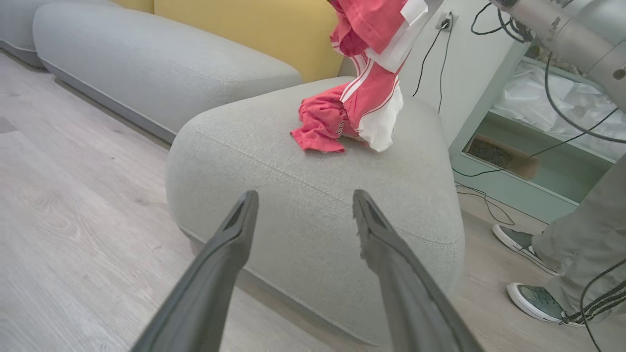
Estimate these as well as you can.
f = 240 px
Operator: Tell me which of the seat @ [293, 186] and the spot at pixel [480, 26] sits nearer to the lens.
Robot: the seat @ [293, 186]
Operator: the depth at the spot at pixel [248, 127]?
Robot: ~42.7 cm
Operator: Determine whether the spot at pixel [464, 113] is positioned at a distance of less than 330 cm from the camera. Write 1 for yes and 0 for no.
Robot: 1
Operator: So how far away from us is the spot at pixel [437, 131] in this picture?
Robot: ~74.7 cm
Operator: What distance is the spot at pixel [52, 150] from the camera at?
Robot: ~71.2 cm
